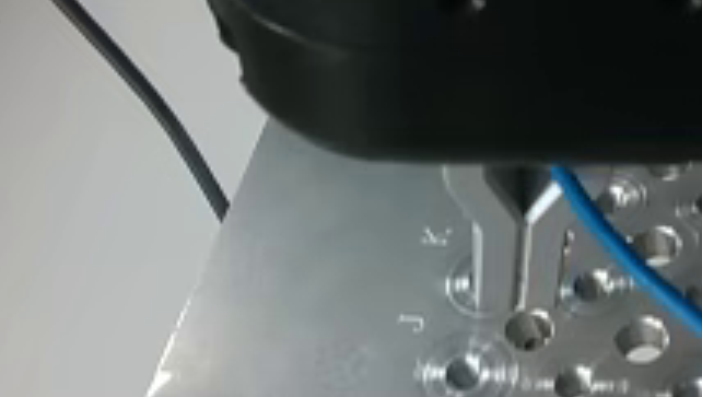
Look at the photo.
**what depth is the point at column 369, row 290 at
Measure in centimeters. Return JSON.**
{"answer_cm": 19.3}

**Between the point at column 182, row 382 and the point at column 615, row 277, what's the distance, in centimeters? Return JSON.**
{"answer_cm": 8.5}

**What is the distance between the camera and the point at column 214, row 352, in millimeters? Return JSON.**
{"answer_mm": 197}

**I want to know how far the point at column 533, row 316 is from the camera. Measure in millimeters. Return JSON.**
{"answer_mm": 179}

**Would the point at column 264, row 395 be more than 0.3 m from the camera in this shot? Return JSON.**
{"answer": false}

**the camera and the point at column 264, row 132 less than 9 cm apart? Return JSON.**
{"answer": false}

